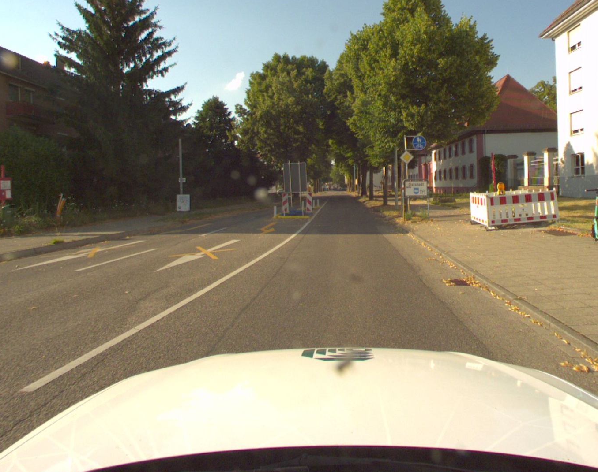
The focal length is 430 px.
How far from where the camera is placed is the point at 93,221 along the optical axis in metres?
20.3

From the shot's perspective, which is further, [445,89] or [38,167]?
[38,167]

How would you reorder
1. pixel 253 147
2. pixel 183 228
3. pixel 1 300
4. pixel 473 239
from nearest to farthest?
pixel 1 300 → pixel 473 239 → pixel 183 228 → pixel 253 147

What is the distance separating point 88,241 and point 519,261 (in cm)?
1189

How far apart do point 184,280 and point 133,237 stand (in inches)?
330

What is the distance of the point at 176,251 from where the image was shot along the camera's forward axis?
10790mm

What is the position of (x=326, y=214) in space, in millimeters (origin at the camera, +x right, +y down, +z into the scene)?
(1592, -1229, 23870)

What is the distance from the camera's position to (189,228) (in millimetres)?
17765

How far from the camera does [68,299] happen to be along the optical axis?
6.49 meters

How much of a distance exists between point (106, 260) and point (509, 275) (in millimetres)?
8048

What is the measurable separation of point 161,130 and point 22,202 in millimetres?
10833

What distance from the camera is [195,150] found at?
50658 mm

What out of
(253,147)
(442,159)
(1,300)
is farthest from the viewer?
(442,159)

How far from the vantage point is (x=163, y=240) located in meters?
13.3

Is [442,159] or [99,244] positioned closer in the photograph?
[99,244]

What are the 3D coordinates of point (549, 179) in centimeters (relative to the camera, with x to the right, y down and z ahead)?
(1847, -411, 2991)

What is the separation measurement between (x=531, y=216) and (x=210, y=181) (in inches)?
1628

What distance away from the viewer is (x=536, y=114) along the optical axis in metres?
44.8

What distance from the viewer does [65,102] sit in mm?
29073

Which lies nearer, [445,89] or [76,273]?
[76,273]

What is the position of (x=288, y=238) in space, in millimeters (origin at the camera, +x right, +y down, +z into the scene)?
(-283, 33, 13367)

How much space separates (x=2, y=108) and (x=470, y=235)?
30.4m

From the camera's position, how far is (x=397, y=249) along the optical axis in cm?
1068
